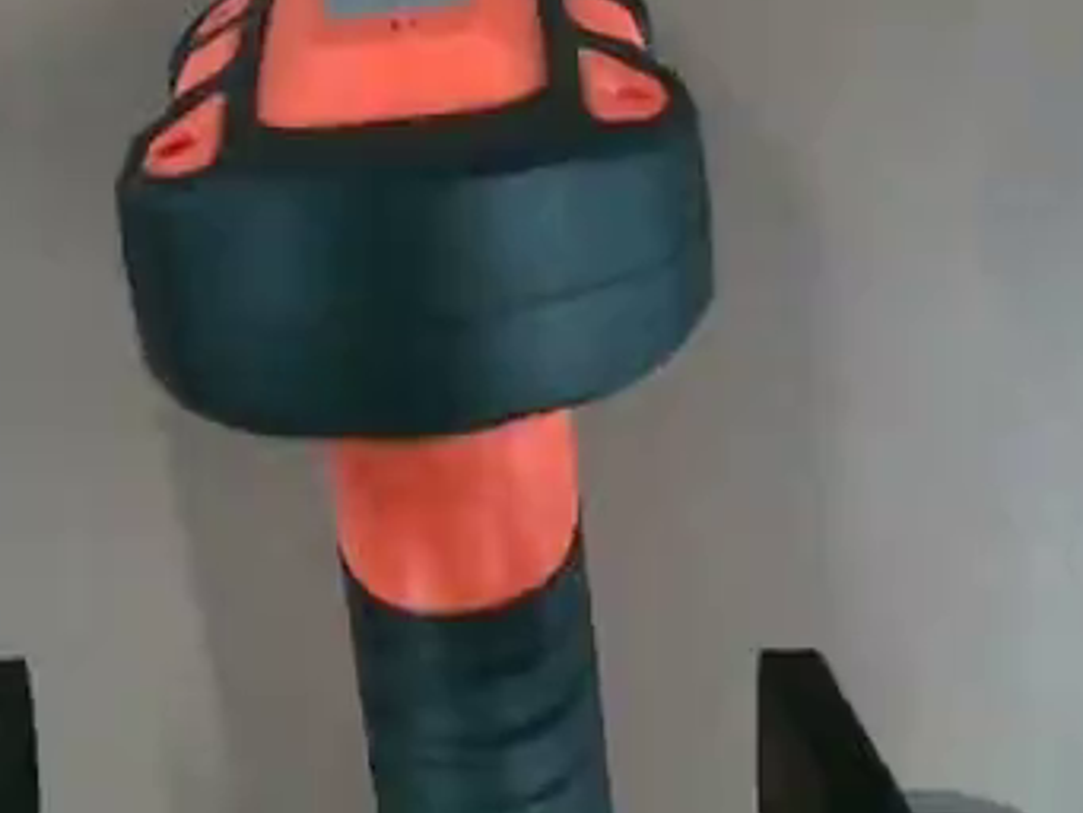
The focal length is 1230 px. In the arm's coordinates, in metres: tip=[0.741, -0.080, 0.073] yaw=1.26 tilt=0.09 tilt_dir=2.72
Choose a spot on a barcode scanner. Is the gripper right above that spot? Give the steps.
Barcode scanner: at (414, 233)
Where the gripper would land: (406, 664)
Error right in the picture ≈ 0.002 m
Error up in the picture ≈ 0.055 m
Picture right, in the arm's axes = (cos(yaw), sin(yaw)) = (cos(1.26), sin(1.26)) = (0.306, 0.952)
Picture up, in the arm's axes = (-sin(yaw), cos(yaw)) = (-0.952, 0.306)
Move = error right × picture right + error up × picture up = 0.002 × (0.306, 0.952) + 0.055 × (-0.952, 0.306) = (-0.052, 0.019) m
Goal = tip + move = (0.741, -0.080) + (-0.052, 0.019) = (0.689, -0.061) m
Length of the move = √((-0.052)² + 0.019²) = 0.055 m
Lined up (within 0.02 m)? 0.055 ≥ 0.02, so no
